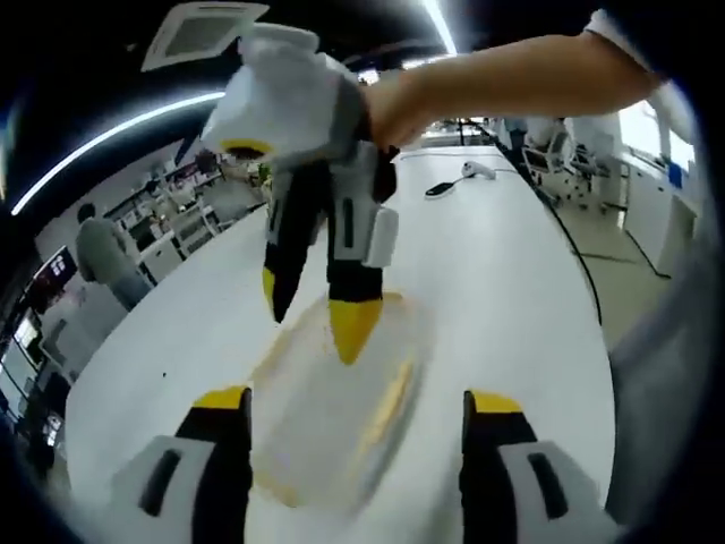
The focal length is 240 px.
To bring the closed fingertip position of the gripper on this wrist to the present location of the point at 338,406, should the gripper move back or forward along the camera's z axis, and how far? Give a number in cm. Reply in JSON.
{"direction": "forward", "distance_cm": 8.2}

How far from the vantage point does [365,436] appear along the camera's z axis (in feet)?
0.57

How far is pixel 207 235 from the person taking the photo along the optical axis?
2.50m

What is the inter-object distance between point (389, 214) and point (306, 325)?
0.769 ft

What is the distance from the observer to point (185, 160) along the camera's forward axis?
4.01 m

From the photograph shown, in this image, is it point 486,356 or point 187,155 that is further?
point 187,155

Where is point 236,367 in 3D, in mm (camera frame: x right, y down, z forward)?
(-161, 115, 274)

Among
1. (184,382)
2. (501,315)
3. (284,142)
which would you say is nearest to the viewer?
(284,142)

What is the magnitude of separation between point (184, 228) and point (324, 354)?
2893 mm

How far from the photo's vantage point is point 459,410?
0.17m

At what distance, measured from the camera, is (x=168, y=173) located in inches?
145.64

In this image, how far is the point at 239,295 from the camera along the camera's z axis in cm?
42.9

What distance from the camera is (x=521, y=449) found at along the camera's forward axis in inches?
1.99

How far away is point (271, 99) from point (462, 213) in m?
0.48

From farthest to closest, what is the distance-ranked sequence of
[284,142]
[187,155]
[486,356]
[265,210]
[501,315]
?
[187,155], [265,210], [501,315], [486,356], [284,142]

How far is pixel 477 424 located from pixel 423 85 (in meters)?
0.18

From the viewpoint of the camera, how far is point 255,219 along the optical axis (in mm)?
951

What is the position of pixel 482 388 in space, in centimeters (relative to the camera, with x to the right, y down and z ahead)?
(11.3, 9.6, 17.9)

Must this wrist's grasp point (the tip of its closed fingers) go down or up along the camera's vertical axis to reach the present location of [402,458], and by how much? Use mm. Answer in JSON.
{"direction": "down", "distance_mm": 91}

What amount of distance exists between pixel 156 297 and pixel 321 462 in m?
0.79

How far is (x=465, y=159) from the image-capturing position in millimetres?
946

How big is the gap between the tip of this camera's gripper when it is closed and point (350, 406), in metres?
0.10

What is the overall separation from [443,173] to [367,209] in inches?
31.85

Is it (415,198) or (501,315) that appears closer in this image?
(501,315)

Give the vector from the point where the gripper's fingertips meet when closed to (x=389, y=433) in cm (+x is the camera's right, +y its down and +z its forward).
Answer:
(3.0, 7.8, 4.8)

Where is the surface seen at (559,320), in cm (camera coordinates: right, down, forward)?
(23.1, 4.4, 19.8)

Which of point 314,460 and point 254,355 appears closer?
point 314,460
